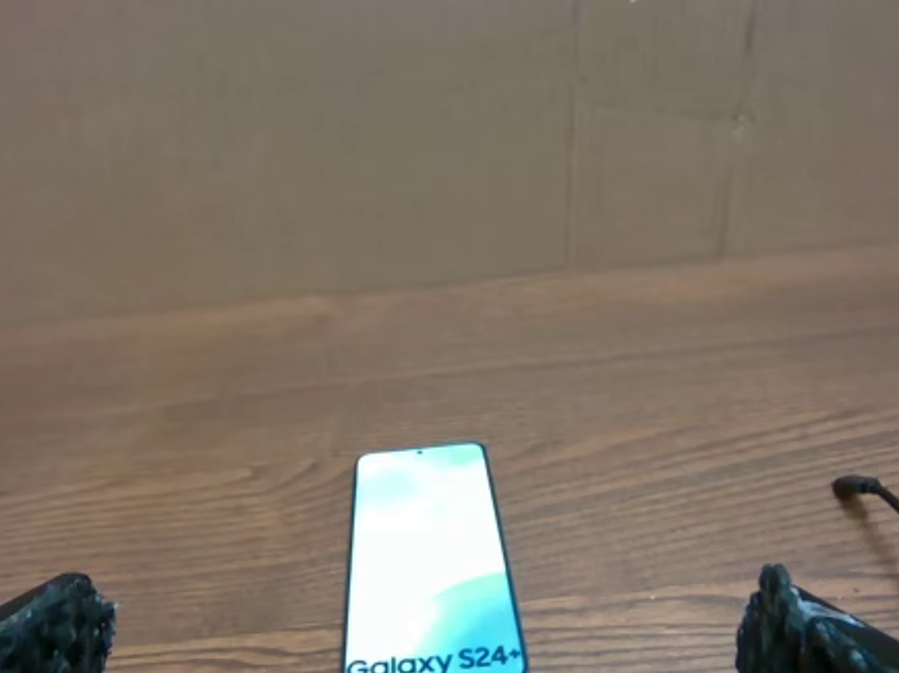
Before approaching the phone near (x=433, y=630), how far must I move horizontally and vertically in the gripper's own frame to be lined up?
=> Right: 0.1 cm, down: 14.8 cm
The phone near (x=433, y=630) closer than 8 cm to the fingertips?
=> No
